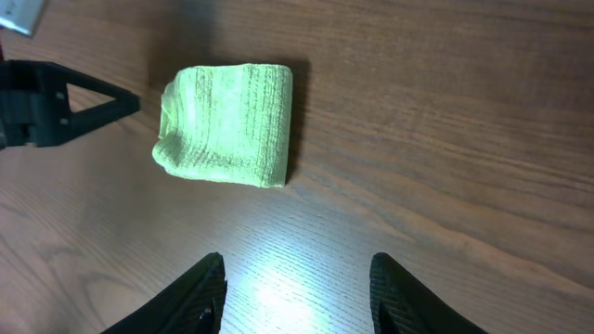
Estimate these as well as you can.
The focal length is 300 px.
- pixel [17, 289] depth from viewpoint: 18.3 inches
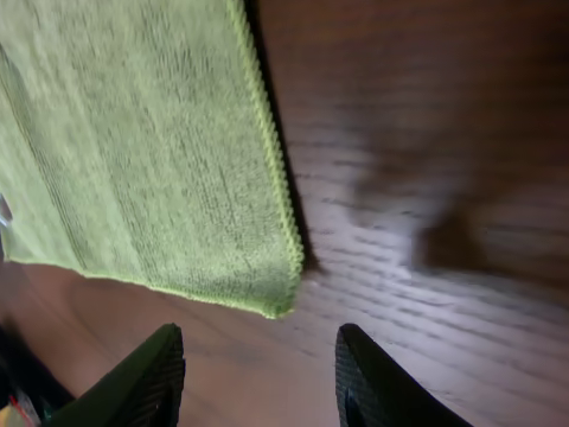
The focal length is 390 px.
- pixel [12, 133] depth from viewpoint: 8.9 inches
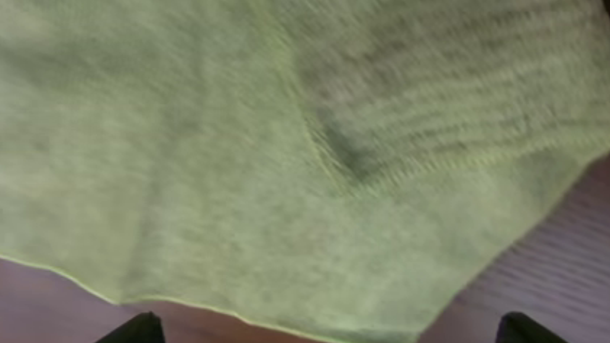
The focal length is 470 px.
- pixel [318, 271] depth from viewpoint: 8.9 inches
